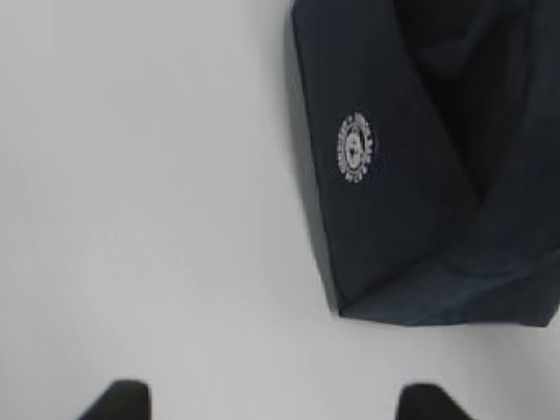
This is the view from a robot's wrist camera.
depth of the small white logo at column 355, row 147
Roughly 38.3 centimetres from the viewpoint.
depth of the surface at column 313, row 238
Roughly 43.4 centimetres from the viewpoint.
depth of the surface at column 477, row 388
Roughly 40.9 centimetres from the viewpoint.
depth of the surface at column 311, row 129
Roughly 45.1 centimetres from the viewpoint.
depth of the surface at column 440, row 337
Roughly 41.9 centimetres from the viewpoint.
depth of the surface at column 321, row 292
Roughly 41.8 centimetres from the viewpoint.
